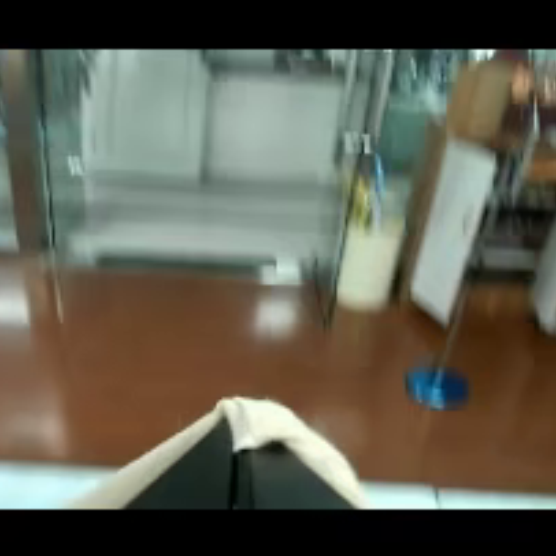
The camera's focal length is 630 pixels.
<question>Taking 10 ft as the threshold, is the surface at <310, 135> beyond it from the camera? Return a boolean.</question>
<answer>false</answer>
<question>What is the depth value of the surface at <469, 321>? Roughly is fine. Reply in plain English.</question>
<answer>About 5 ft from the camera.</answer>
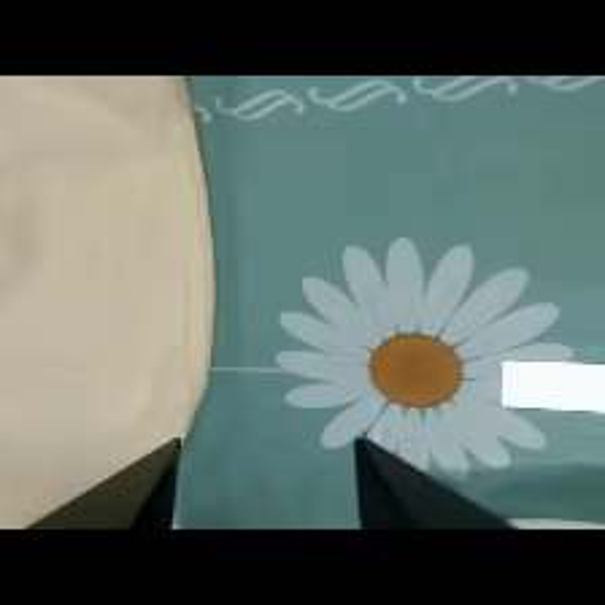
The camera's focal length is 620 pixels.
<question>Taking 0.42 ft as the threshold, is the surface at <174, 139> beyond it from the camera? Return a boolean.</question>
<answer>true</answer>
<question>What is the depth value of the surface at <306, 295>? Roughly is fine. Reply in plain English.</question>
<answer>About 1 ft from the camera.</answer>
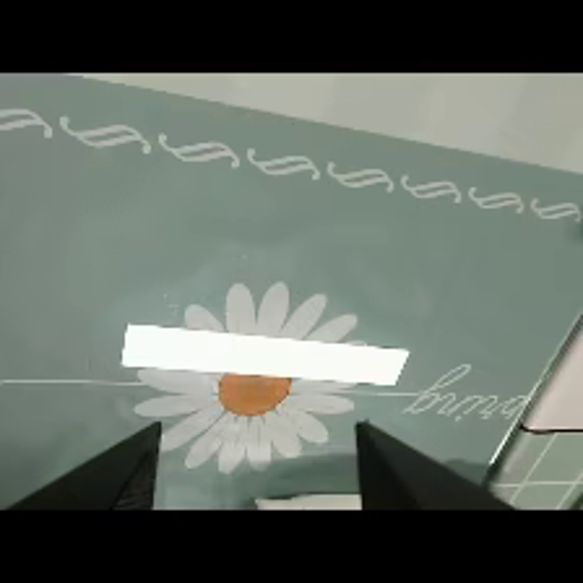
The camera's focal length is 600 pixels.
<question>Taking 2 ft as the threshold, is the surface at <519, 363> beyond it from the camera? Return a boolean.</question>
<answer>false</answer>
<question>What is the depth value of the surface at <173, 331>? Roughly is fine. Reply in plain English.</question>
<answer>About 1 ft from the camera.</answer>
